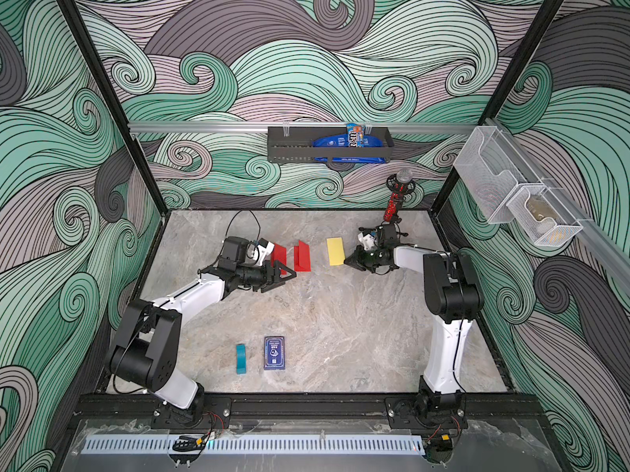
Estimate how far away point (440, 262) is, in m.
0.59
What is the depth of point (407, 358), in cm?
84.5
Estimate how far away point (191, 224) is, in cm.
119.3
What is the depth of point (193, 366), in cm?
83.0
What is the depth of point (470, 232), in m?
1.05
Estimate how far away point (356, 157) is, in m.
0.91
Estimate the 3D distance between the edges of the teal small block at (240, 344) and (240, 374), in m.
0.08
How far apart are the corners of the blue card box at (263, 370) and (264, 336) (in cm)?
9.3
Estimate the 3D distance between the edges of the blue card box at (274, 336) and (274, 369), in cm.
9.1
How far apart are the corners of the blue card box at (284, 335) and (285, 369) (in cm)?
9.3
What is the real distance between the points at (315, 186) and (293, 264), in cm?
35.4
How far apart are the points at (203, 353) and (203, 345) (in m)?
0.03
